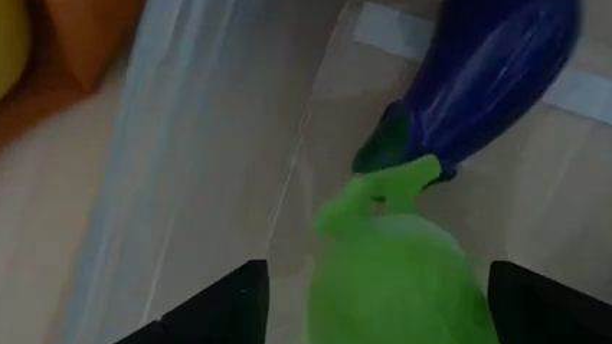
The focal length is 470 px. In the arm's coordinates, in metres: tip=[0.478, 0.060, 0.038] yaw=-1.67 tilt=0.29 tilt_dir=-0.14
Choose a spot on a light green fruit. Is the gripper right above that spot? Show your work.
Light green fruit: at (401, 317)
Where the gripper would land: (381, 287)
Gap right in the picture ≈ 0.005 m
Gap up in the picture ≈ -0.007 m
Picture right, in the arm's axes = (cos(yaw), sin(yaw)) = (cos(-1.67), sin(-1.67)) = (-0.099, -0.995)
Picture up, in the arm's axes = (-sin(yaw), cos(yaw)) = (0.995, -0.099)
Move = gap right × picture right + gap up × picture up = 0.005 × (-0.099, -0.995) + (-0.007) × (0.995, -0.099) = (-0.007, -0.004) m
New position = tip + move = (0.478, 0.060) + (-0.007, -0.004) = (0.471, 0.056) m
Length of the move = √((-0.007)² + (-0.004)²) = 0.008 m
Lined up (within 0.02 m)? 0.008 < 0.02, so yes
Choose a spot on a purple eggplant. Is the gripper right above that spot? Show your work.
Purple eggplant: at (494, 49)
Where the gripper would land: (381, 287)
Gap right in the picture ≈ 0.028 m
Gap up in the picture ≈ 0.056 m
Picture right, in the arm's axes = (cos(yaw), sin(yaw)) = (cos(-1.67), sin(-1.67)) = (-0.099, -0.995)
Picture up, in the arm's axes = (-sin(yaw), cos(yaw)) = (0.995, -0.099)
Move = gap right × picture right + gap up × picture up = 0.028 × (-0.099, -0.995) + 0.056 × (0.995, -0.099) = (0.053, -0.033) m
New position = tip + move = (0.478, 0.060) + (0.053, -0.033) = (0.531, 0.027) m
Length of the move = √(0.053² + (-0.033)²) = 0.062 m
Lined up (within 0.02 m)? 0.062 ≥ 0.02, so no
